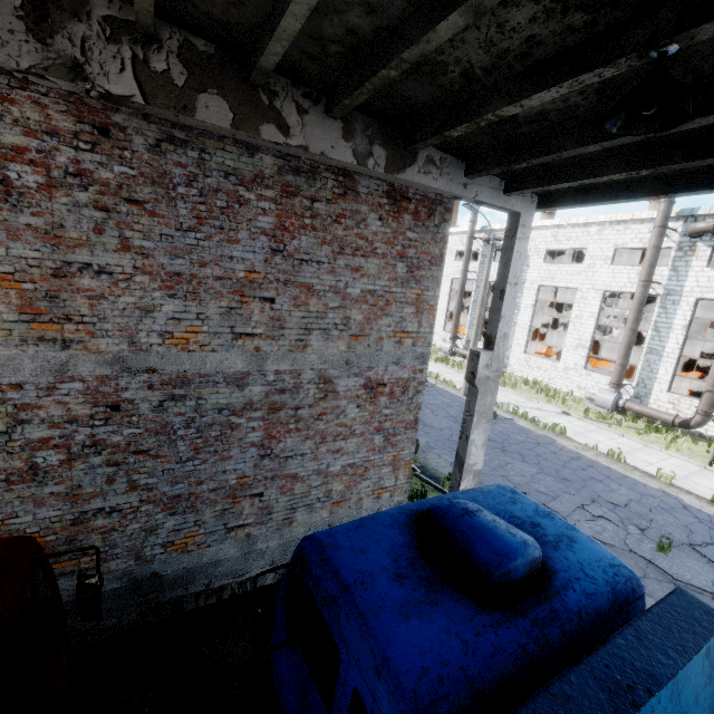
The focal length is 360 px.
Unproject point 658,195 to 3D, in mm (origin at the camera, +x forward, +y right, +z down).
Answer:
(5305, 4484, -2395)

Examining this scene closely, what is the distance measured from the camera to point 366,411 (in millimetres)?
7148

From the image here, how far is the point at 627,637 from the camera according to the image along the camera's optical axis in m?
2.59

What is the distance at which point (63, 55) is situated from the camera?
3410 millimetres

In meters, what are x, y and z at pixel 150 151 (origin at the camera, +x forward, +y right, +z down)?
(4.50, -2.61, -2.60)

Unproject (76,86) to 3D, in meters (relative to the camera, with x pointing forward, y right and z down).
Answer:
(3.55, -2.79, -2.69)

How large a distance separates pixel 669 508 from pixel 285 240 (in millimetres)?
14201

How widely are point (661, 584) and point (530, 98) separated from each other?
10475mm

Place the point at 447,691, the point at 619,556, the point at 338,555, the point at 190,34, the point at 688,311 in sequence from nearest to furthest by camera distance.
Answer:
the point at 447,691, the point at 338,555, the point at 190,34, the point at 619,556, the point at 688,311

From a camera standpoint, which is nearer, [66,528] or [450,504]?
[450,504]

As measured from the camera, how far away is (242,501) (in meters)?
6.33

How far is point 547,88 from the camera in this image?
11.0 ft

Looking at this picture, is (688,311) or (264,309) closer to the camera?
(264,309)

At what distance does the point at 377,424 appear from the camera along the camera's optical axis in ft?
24.2

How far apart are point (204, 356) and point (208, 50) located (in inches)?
147

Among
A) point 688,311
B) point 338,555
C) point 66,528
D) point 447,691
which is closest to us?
point 447,691

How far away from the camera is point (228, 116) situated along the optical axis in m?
4.16

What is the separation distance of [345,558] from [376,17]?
4815 millimetres

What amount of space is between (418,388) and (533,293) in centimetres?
2262

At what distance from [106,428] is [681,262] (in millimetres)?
25628

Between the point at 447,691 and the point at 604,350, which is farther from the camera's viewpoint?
the point at 604,350

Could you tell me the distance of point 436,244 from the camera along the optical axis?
6.97 m

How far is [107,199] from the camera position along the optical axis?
4422 mm
